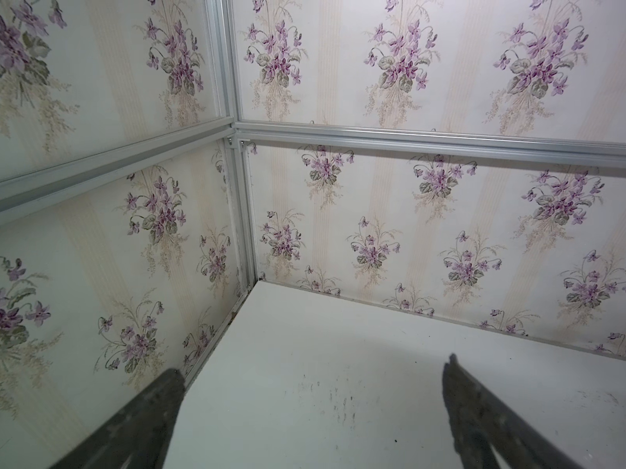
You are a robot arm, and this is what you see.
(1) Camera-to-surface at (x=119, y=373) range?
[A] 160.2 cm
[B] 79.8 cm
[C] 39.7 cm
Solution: C
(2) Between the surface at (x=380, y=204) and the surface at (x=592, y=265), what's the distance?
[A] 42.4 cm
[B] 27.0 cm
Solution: A
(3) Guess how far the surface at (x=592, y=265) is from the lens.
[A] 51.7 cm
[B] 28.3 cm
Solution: A
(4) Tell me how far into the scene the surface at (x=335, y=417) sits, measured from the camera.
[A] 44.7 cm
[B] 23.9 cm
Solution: A
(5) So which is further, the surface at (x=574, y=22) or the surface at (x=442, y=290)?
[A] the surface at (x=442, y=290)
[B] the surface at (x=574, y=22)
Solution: A
